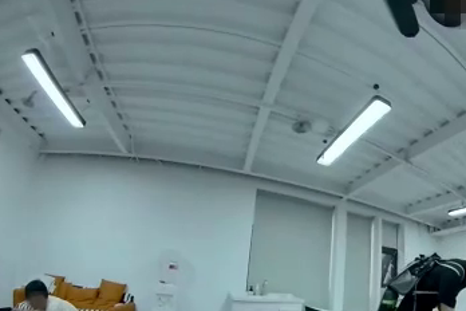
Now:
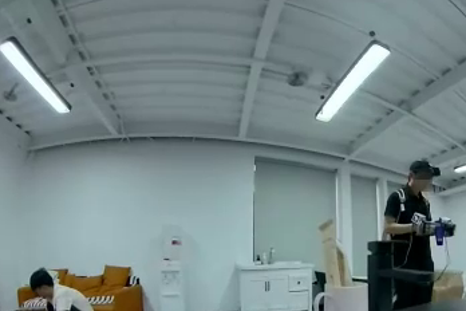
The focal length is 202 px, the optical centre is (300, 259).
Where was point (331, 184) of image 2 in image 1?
[328, 220]
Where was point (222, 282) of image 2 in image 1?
[214, 309]
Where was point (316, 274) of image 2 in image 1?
[306, 309]
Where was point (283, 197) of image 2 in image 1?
[280, 231]
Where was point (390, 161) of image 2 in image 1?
[386, 202]
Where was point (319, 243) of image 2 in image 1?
[312, 277]
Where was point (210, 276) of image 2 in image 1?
[203, 302]
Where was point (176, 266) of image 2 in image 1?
[170, 289]
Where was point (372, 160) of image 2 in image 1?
[369, 200]
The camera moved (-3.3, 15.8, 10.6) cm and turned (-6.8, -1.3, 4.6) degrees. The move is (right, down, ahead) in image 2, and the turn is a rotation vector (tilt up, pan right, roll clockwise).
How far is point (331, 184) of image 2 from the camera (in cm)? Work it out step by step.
In image 1: (328, 220)
Lens distortion: small
With the camera's turn undone = (328, 220) rotated by (6.8, 1.3, -4.6) degrees = (329, 192)
Parallax in y = 192 − 184 = 8 px, too small to triangulate
Estimated depth ≈ 344.5 cm
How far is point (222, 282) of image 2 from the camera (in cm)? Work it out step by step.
In image 1: (214, 309)
Lens distortion: too large to triangulate
Estimated depth ≈ 271.2 cm
